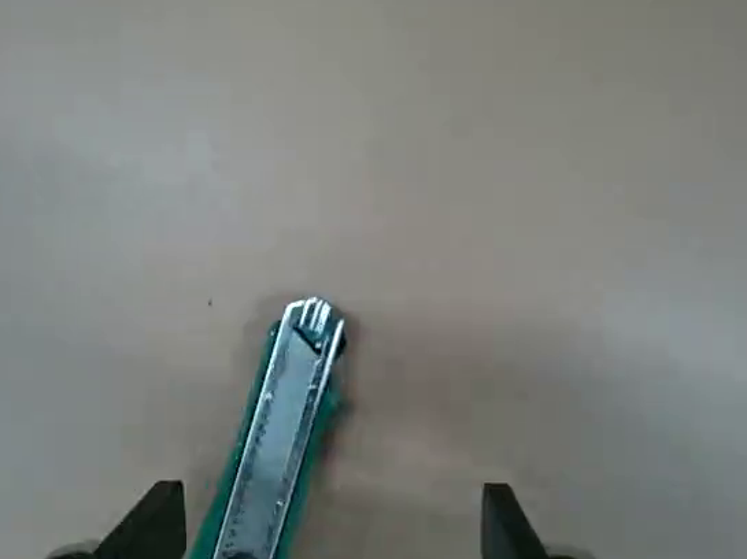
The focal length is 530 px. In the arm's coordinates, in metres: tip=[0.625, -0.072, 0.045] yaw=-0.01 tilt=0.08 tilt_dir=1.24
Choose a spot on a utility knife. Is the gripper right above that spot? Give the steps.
Utility knife: pixel (274, 458)
Where the gripper would land: (341, 452)
Error right in the image ≈ -0.022 m
Error up in the image ≈ 0.003 m
Image right, in the arm's axes = (cos(yaw), sin(yaw)) = (cos(-0.01), sin(-0.01)) = (1.000, -0.010)
Image up, in the arm's axes = (-sin(yaw), cos(yaw)) = (0.010, 1.000)
Move = error right × image right + error up × image up = -0.022 × (1.000, -0.010) + 0.003 × (0.010, 1.000) = (-0.022, 0.003) m
Target = tip + move = (0.625, -0.072) + (-0.022, 0.003) = (0.603, -0.069) m
Length of the move = √((-0.022)² + 0.003²) = 0.022 m
Lined up (within 0.02 m)? 0.022 ≥ 0.02, so no
